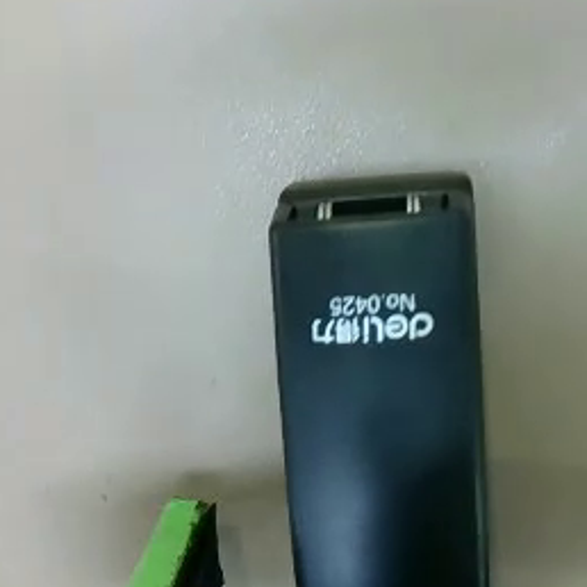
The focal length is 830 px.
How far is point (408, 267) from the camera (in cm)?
11.8
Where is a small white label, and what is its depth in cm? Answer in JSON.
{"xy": [360, 319], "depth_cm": 11.9}
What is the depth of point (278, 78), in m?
0.136
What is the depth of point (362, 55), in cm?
13.3
